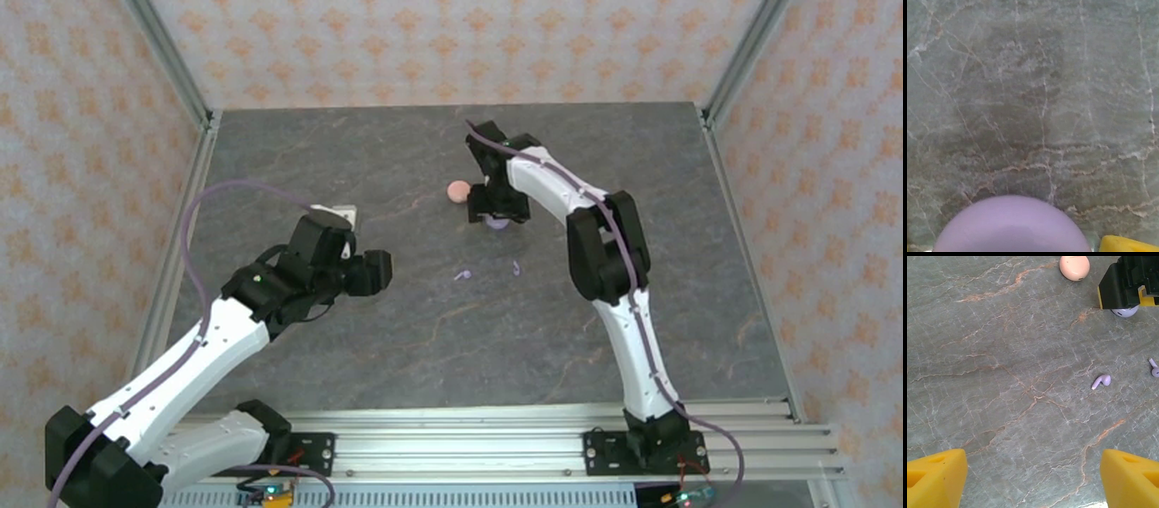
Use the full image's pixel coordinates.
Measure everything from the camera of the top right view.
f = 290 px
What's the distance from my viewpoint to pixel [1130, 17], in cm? about 8.2 centimeters
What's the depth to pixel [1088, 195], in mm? about 92 millimeters
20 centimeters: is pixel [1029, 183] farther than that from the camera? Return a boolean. false
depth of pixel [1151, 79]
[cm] about 8.6 centimeters
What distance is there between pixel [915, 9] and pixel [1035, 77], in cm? about 3.8 centimeters
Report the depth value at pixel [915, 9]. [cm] about 7.7 centimeters
